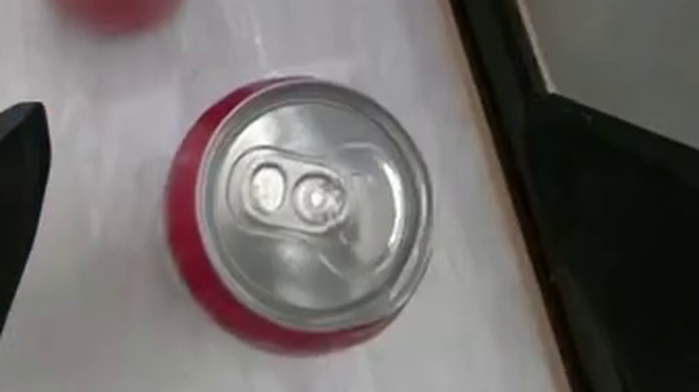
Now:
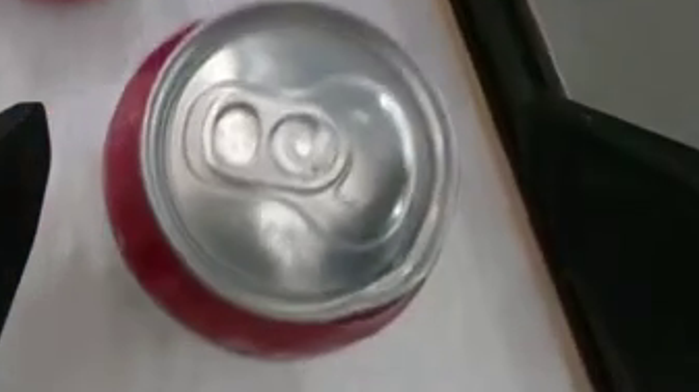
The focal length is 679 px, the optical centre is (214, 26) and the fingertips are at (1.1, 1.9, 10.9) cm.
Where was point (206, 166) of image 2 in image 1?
[243, 212]
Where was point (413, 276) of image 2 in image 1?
[399, 299]
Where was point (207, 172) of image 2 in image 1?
[244, 216]
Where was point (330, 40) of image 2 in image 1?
[345, 114]
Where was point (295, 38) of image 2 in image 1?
[317, 111]
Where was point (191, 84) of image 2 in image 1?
[235, 145]
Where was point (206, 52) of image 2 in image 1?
[248, 120]
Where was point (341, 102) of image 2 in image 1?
[349, 165]
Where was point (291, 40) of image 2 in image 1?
[314, 113]
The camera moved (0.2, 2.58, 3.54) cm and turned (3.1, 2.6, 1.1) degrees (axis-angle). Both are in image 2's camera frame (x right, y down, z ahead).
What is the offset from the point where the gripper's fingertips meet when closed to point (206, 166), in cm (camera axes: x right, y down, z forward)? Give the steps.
Same point in image 1: (243, 212)
Lens distortion: small
With the camera's turn undone = (243, 212) rotated by (-3.1, -2.6, -1.1) degrees = (216, 252)
Shift in y = 252 − 166 = 86 px
Pixels from centre = 252 − 26 = 226 px
Depth = (focal length × move down − pixels from centre × move ahead) ÷ shift = (679 × 2.58 − 226 × 3.54) ÷ 86 = (1751.82 − 800.04) ÷ 86 = 951.78 ÷ 86 = 11.1 cm
Right of the camera = (x − centre x) × depth ÷ focal length = (206 − 214) × 11.1 ÷ 679 = -0.1 cm
Down from the camera = (y − centre y) × depth ÷ focal length = (166 − 26) × 11.1 ÷ 679 = 2.3 cm
Offset = (right, down, depth) − fingertips = (-0.1, 2.3, 11.1) − (1.1, 1.9, 10.9) = (-1.2, 0.4, 0.2) cm
Between the fingers? yes
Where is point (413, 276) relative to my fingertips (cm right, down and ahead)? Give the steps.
Same point in image 1: (399, 299)
Lens distortion: small
With the camera's turn undone = (399, 299) rotated by (-3.1, -2.6, -1.1) degrees = (376, 336)
Shift in y = 336 − 276 = 60 px
Pixels from centre = 336 − 26 = 310 px
Depth = (focal length × move down − pixels from centre × move ahead) ÷ shift = (679 × 2.58 − 310 × 3.54) ÷ 60 = (1751.82 − 1097.4) ÷ 60 = 654.42 ÷ 60 = 10.9 cm
Right of the camera = (x − centre x) × depth ÷ focal length = (413 − 214) × 10.9 ÷ 679 = 3.2 cm
Down from the camera = (y − centre y) × depth ÷ focal length = (276 − 26) × 10.9 ÷ 679 = 4.0 cm
Offset = (right, down, depth) − fingertips = (3.2, 4.0, 10.9) − (1.1, 1.9, 10.9) = (2.1, 2.1, 0.0) cm
Between the fingers? no
